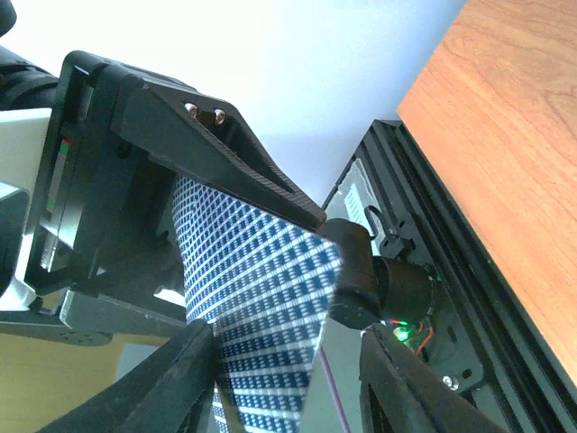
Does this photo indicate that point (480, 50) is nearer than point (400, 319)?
No

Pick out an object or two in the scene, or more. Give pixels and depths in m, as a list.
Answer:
- cards (257, 289): 0.088 m

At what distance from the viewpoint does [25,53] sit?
45.1 cm

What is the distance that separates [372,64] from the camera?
0.503 m

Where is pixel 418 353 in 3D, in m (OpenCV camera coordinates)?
(0.129, 0.136, 0.348)

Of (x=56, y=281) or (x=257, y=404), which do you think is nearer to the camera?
(x=257, y=404)

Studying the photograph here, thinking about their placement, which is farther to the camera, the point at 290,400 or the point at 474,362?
the point at 474,362

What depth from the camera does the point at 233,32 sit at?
0.462m

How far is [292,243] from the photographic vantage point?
0.263 feet

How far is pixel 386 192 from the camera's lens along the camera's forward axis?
48.8 cm

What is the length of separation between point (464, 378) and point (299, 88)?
0.418m

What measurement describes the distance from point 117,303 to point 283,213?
75 millimetres

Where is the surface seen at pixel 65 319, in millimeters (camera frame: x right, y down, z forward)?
(-89, 41, 140)

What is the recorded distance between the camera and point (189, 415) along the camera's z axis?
7.9cm

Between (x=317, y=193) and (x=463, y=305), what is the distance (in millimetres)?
386

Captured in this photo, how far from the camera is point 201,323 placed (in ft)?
0.284

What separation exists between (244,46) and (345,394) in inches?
18.94

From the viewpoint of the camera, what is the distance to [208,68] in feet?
1.601
